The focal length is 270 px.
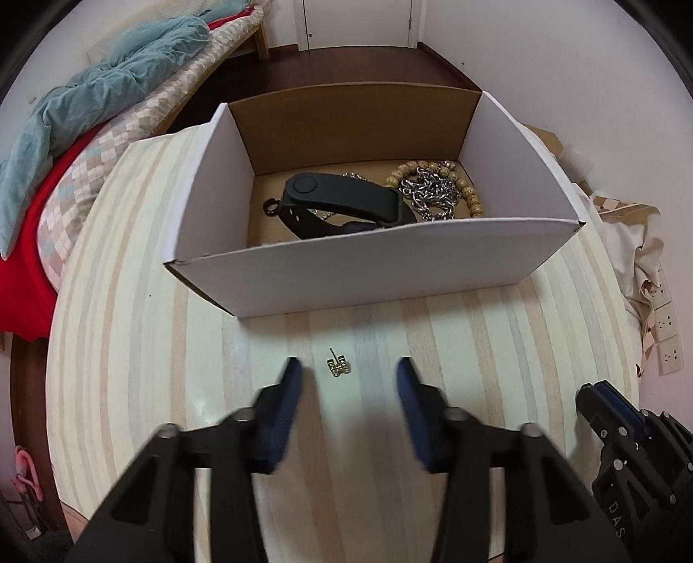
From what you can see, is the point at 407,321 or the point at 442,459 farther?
the point at 407,321

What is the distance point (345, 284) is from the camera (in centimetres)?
11.7

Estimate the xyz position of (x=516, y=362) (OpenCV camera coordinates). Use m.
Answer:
(0.099, 0.040, 0.132)

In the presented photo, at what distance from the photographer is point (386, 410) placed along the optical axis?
0.13 metres

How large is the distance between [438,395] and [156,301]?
0.596 feet

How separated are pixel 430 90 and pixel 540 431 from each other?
0.19 meters

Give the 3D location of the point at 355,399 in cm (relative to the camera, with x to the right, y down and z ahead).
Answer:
(0.3, 5.4, 12.8)

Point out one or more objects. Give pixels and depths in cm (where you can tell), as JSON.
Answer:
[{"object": "teal blanket", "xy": [100, 91]}, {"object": "white cardboard box", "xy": [390, 269], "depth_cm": 10.8}, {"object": "small gold earring", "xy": [338, 367], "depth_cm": 13.5}, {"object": "silver chain", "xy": [429, 193]}, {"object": "black watch", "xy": [347, 204], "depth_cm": 10.9}]

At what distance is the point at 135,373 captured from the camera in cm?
13.1

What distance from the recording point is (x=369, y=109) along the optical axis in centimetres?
14.5

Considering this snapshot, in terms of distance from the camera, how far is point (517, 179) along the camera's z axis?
12.6 cm

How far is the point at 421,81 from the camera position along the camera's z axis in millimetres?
1101

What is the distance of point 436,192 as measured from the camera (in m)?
0.17

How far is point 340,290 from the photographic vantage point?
0.12 meters

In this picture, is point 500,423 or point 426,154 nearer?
point 500,423

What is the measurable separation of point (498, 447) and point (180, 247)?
5.16 inches

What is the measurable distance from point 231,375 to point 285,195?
0.326ft
